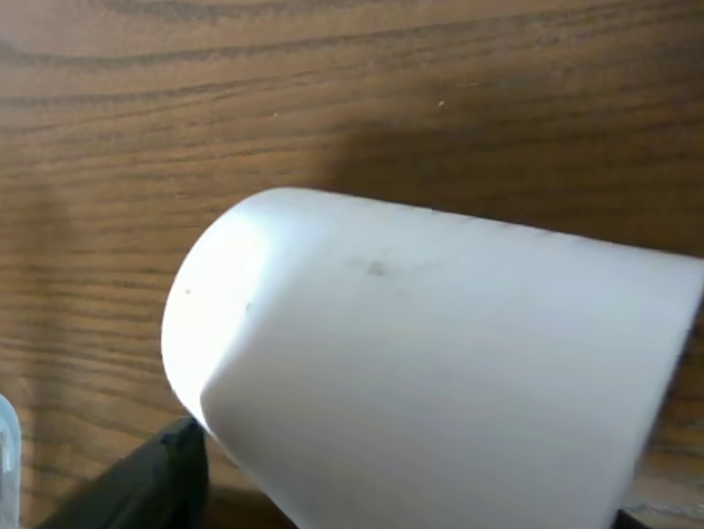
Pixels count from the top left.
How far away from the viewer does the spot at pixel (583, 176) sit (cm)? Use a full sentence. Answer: The spot at pixel (583, 176) sits 12.5 cm from the camera.
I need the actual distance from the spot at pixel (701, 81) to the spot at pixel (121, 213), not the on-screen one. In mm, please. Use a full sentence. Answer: The distance of the spot at pixel (701, 81) from the spot at pixel (121, 213) is about 174 mm.
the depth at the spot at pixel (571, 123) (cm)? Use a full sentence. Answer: Relative to the camera, the spot at pixel (571, 123) sits at a depth of 12.7 cm.
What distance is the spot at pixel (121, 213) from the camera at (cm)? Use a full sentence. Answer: The range from the camera to the spot at pixel (121, 213) is 18.3 cm.
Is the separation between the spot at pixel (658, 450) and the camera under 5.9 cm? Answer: no
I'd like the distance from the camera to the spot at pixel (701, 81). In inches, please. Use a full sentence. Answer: The spot at pixel (701, 81) lies at roughly 4.6 in from the camera.
